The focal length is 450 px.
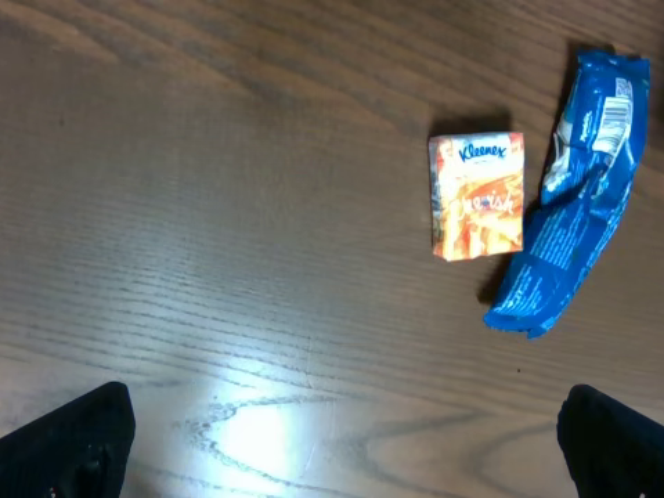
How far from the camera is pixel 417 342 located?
31.2 centimetres

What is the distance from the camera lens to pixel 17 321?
262mm

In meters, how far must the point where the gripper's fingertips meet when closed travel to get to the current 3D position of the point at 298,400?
0.222

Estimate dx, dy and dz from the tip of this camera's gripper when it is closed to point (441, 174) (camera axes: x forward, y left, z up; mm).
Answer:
(164, -62, 77)

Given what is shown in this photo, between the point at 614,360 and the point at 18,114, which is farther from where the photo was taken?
the point at 614,360

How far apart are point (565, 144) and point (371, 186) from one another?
12.6 centimetres

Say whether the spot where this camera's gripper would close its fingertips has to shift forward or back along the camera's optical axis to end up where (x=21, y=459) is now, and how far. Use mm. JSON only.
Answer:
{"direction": "back", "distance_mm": 29}

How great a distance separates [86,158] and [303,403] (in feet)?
0.663

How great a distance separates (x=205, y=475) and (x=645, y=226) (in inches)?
14.23

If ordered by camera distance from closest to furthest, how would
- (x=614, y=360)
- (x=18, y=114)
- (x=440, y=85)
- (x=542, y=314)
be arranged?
(x=18, y=114), (x=440, y=85), (x=542, y=314), (x=614, y=360)

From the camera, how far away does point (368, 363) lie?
1.012 ft

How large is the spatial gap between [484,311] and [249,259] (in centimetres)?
16.8

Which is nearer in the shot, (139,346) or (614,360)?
(139,346)

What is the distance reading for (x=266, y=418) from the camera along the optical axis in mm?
304

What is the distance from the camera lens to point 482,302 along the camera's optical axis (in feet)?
1.029

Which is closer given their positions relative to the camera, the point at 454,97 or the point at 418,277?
the point at 454,97

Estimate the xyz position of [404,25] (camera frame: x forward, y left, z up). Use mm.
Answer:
(264, -43, 132)

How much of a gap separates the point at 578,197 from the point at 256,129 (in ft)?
0.668

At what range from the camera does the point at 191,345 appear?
28.4 centimetres

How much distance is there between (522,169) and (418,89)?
0.079 m

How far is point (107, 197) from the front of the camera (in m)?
0.256

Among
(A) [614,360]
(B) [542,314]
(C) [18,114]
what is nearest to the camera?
(C) [18,114]

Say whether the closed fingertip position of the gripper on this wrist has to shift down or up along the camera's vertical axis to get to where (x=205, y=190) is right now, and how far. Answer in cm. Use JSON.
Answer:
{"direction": "up", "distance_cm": 6.8}

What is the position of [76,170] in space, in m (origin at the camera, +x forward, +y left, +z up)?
(0.250, 0.141, 0.043)

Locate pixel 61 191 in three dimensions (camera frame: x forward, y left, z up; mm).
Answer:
(251, 150, 32)

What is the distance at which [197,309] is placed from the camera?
10.98 inches

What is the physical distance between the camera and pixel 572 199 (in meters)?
0.280
